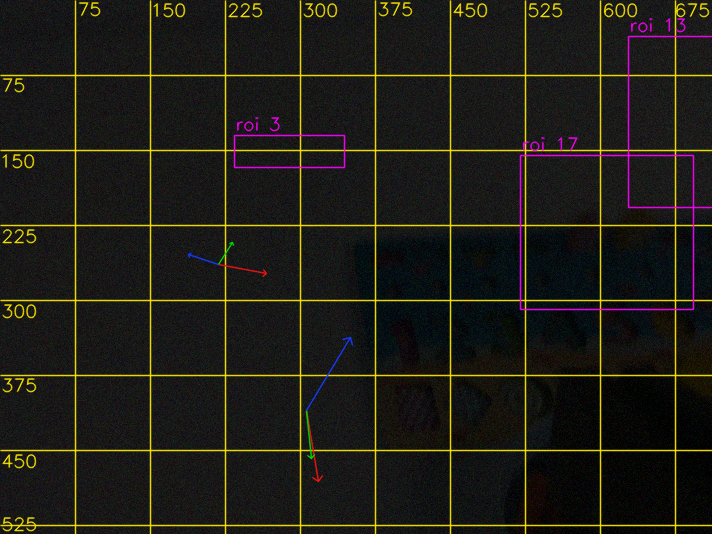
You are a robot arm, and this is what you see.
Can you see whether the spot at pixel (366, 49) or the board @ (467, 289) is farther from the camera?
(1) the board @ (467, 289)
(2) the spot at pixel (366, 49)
2
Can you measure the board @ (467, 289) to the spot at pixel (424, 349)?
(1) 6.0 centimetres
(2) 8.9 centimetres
1
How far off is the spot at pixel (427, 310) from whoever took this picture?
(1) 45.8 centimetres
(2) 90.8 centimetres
1
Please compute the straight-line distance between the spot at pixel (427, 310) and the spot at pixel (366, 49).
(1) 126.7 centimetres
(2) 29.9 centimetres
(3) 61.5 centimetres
2
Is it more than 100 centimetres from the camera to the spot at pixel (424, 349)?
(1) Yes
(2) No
2
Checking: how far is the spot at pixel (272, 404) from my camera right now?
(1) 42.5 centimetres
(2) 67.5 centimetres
1
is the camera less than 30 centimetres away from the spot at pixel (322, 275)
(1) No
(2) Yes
1
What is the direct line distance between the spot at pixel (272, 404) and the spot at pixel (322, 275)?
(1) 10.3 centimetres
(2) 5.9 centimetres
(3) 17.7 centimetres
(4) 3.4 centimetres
1
